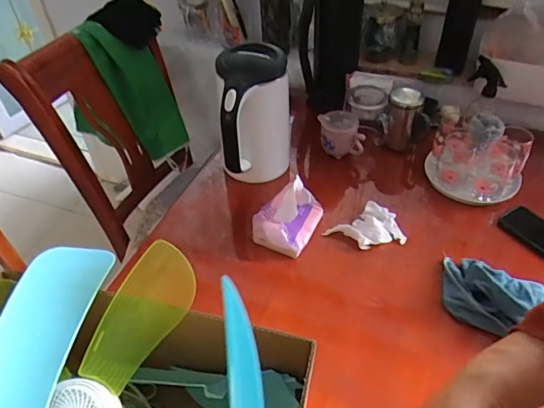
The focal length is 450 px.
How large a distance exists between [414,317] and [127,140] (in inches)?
32.17

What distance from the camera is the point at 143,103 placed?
115.5 cm

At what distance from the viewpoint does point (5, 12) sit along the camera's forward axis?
7.497 ft

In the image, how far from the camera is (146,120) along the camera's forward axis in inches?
46.38

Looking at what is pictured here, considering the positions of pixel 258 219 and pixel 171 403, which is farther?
pixel 258 219

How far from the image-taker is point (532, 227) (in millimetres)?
812

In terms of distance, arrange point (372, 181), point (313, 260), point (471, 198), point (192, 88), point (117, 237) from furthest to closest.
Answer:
point (192, 88), point (117, 237), point (372, 181), point (471, 198), point (313, 260)

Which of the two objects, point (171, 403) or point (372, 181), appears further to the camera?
point (372, 181)

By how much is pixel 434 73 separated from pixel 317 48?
29.2cm

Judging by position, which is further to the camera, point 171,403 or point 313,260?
point 313,260

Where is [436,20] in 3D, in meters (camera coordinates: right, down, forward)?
(0.415, -0.462, 1.124)

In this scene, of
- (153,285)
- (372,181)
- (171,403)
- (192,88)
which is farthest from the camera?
(192,88)

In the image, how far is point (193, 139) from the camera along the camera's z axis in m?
1.405

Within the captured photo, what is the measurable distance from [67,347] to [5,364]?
53 mm

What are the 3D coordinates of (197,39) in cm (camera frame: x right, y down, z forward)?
(-20.3, -44.9, 124.6)

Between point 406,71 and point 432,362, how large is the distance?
0.781 meters

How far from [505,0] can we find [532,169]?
1.349 feet

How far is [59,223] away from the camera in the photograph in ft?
6.257

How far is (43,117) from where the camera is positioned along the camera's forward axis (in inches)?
36.38

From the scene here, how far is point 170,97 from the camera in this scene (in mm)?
1260

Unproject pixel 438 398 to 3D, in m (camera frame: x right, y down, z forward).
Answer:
(0.127, 0.148, 0.334)

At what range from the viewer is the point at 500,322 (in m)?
0.657

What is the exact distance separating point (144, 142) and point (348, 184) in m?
0.551
